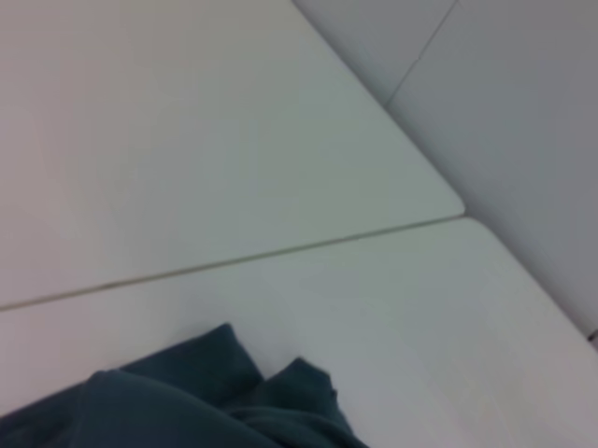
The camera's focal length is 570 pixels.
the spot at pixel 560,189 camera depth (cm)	62.6
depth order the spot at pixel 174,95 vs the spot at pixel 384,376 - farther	spot at pixel 174,95
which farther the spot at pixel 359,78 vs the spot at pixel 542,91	spot at pixel 359,78
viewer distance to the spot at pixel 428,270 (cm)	56.0
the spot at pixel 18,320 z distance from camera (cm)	33.0
